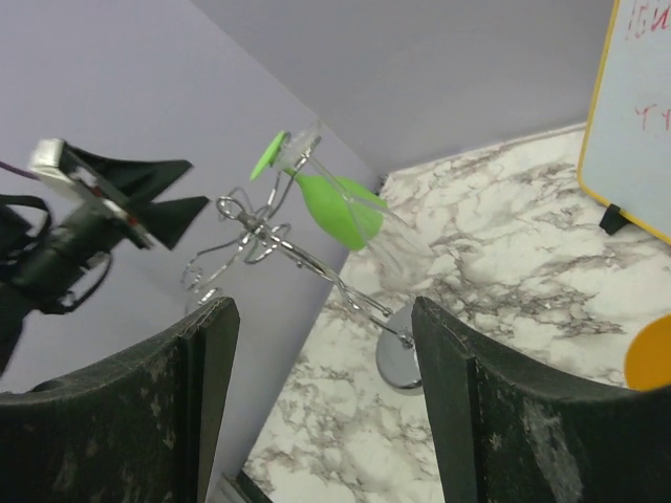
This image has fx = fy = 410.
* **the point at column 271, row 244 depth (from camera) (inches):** 18.2
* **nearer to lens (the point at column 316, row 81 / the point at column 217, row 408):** point at column 217, row 408
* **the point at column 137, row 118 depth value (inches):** 27.9
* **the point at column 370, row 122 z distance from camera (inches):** 34.1
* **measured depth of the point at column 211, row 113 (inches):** 30.9
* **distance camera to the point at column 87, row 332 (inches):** 25.8
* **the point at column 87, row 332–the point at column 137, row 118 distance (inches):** 14.6
